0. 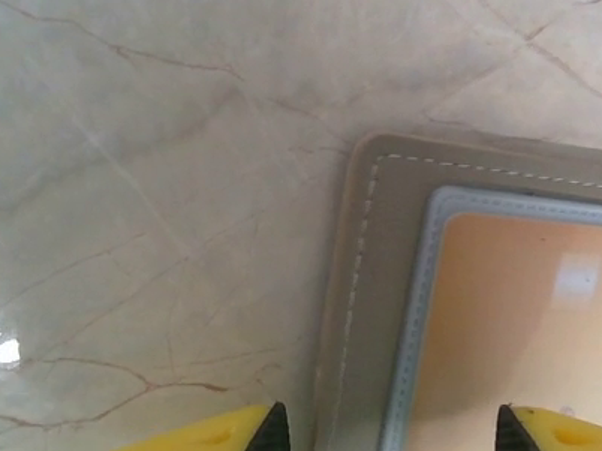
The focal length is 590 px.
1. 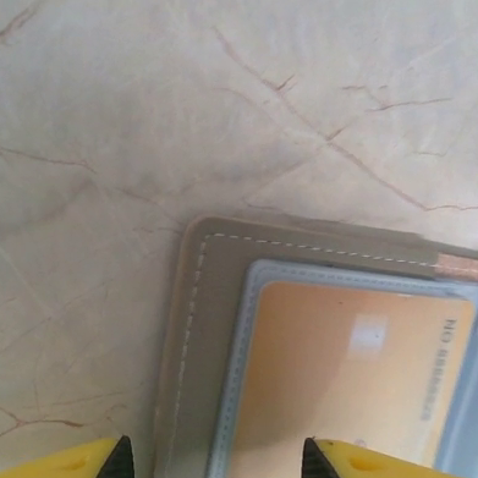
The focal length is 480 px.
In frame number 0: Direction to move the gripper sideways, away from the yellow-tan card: left.
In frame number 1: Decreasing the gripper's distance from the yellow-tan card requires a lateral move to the right.
